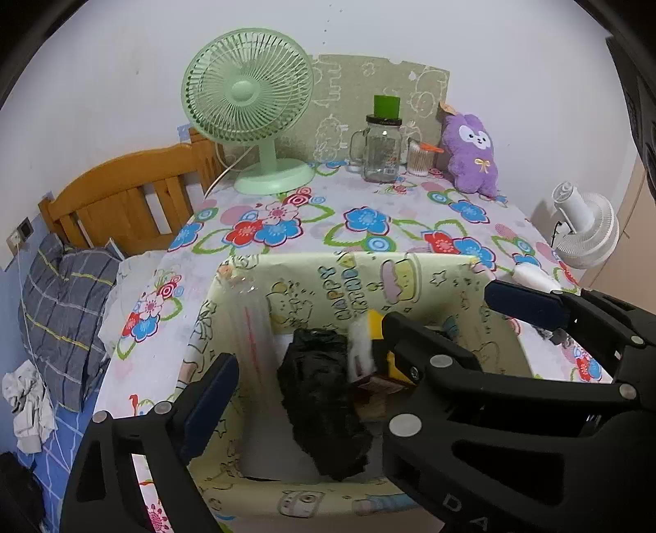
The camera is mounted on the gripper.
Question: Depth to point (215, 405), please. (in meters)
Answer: 0.084 meters

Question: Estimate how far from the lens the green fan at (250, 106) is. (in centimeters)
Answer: 29.9 centimeters

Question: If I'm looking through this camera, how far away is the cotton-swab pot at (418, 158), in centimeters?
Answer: 50.6 centimeters

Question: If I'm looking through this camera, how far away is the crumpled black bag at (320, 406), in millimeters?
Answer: 131 millimeters

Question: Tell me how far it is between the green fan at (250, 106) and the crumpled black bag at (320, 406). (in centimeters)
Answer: 39.8 centimeters

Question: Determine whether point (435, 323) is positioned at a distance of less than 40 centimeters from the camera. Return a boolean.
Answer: true

